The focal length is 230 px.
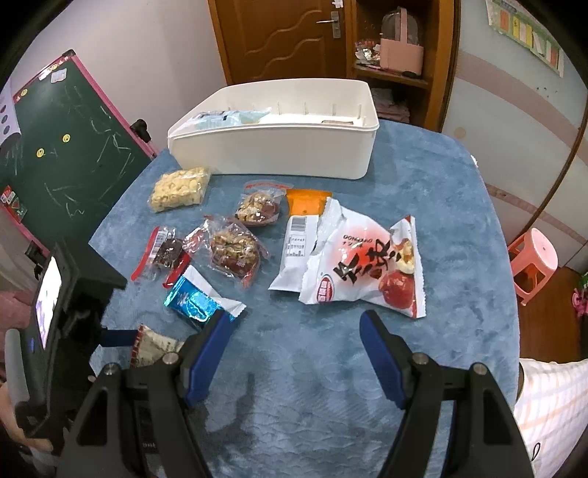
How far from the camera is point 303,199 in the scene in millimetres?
247

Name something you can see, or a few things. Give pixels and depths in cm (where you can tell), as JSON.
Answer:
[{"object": "white storage bin", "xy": [279, 146], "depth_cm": 26.1}, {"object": "white-and-red jujube bag", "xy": [367, 268], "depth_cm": 16.6}, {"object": "pink stool", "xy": [532, 265]}, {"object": "green chalkboard", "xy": [55, 154]}]

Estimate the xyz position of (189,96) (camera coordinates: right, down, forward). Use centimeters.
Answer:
(-62.5, -93.4, 99.6)

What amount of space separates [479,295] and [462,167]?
0.253 meters

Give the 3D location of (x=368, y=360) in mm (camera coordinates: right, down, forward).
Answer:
(62, 90, 166)

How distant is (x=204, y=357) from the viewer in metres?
0.080

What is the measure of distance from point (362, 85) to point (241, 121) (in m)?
0.258

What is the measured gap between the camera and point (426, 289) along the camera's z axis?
194 mm

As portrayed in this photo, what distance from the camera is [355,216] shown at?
18.8cm

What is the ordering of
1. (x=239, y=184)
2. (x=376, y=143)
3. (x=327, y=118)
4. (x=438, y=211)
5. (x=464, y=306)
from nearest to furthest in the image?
(x=464, y=306) → (x=438, y=211) → (x=239, y=184) → (x=376, y=143) → (x=327, y=118)

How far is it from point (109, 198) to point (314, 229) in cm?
70.1

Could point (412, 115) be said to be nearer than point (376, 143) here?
No

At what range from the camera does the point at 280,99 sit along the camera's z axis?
0.400 metres

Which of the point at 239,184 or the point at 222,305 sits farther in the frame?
the point at 239,184

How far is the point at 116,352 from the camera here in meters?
0.181

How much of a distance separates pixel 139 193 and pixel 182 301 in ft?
0.923

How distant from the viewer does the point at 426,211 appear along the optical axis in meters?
0.248

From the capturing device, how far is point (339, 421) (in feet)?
0.460
